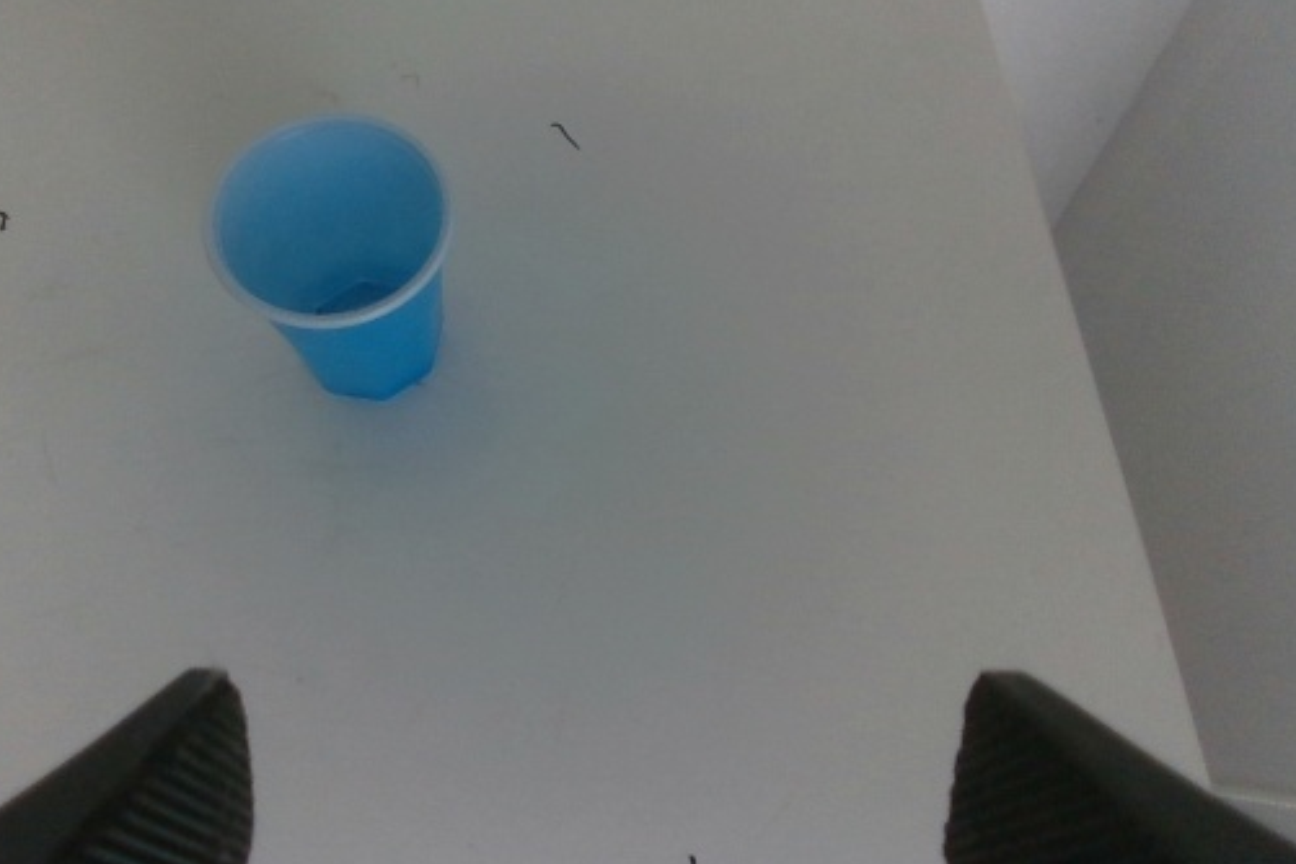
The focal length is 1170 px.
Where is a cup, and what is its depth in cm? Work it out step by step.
Position in the image: (329, 221)
Edge pixels: (315, 373), (341, 118)
Size in pixels = sqrt((341 - 315)**2 + (373 - 118)**2) = 256 px
Actual size ~ 7.8 cm
Depth = focal length * actual size / size in pixels = 1170 * 7.8 / 256 = 35.6 cm
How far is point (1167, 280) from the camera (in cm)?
63.4
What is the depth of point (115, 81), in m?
0.46
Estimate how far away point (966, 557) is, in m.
0.38
